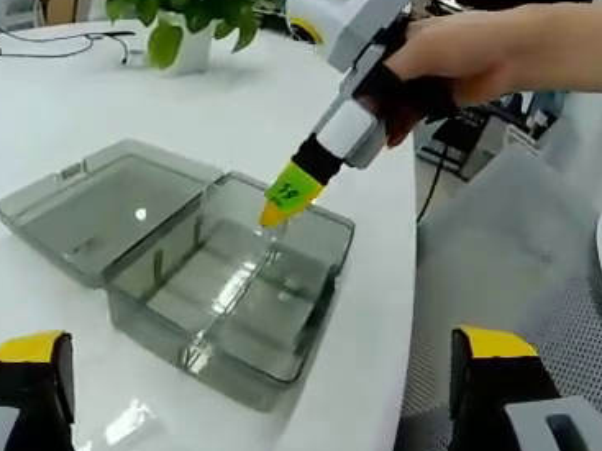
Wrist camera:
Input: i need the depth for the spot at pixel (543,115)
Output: 84.6 in.
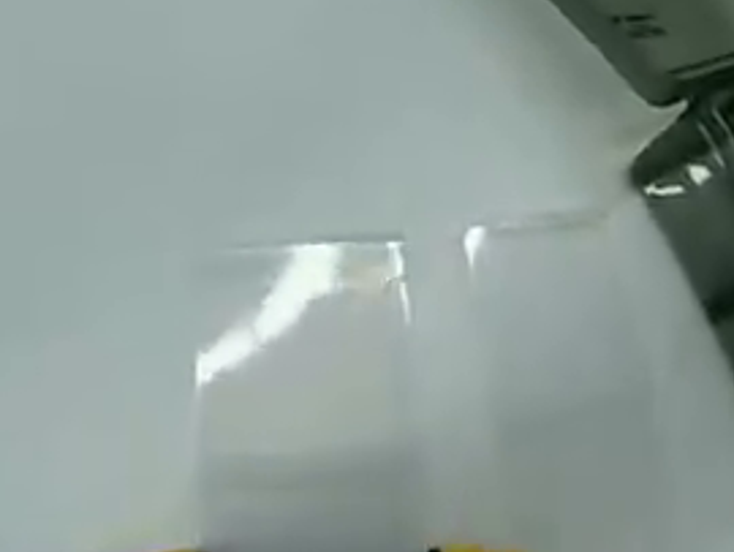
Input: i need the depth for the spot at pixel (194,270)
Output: 5.4 in.
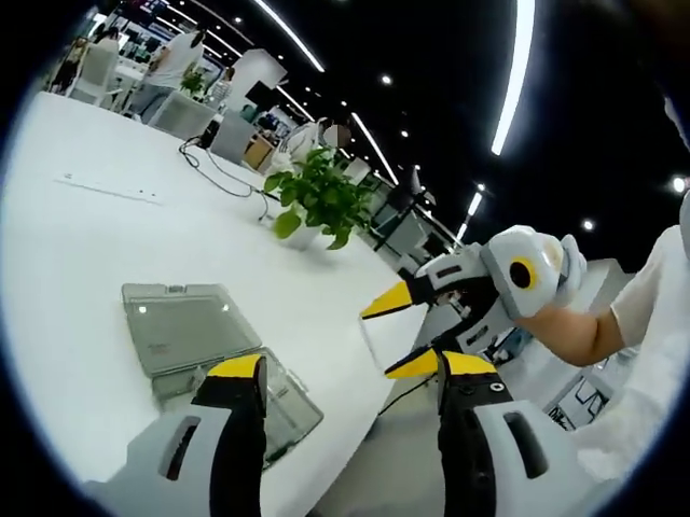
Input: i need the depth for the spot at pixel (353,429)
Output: 10.7 in.
